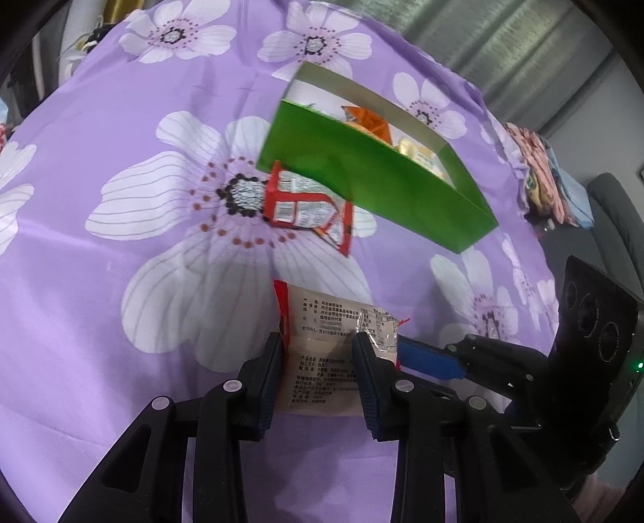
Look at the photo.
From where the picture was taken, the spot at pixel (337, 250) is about 194 mm away.
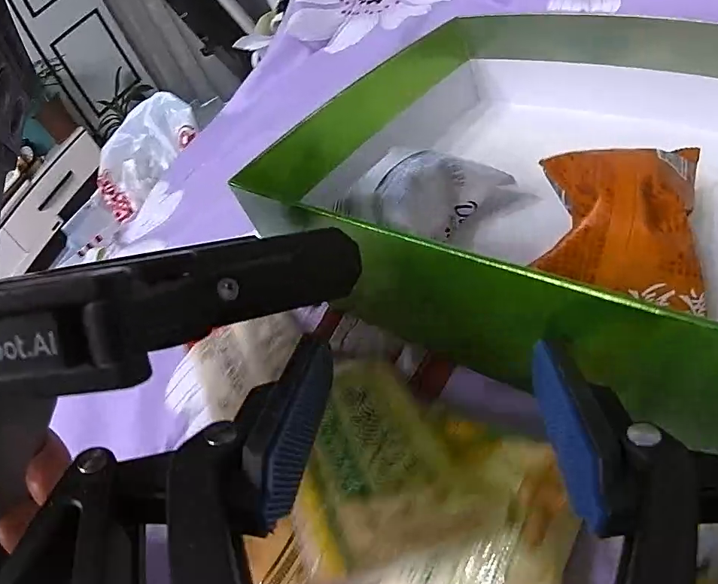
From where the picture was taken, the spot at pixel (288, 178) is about 226 mm away.
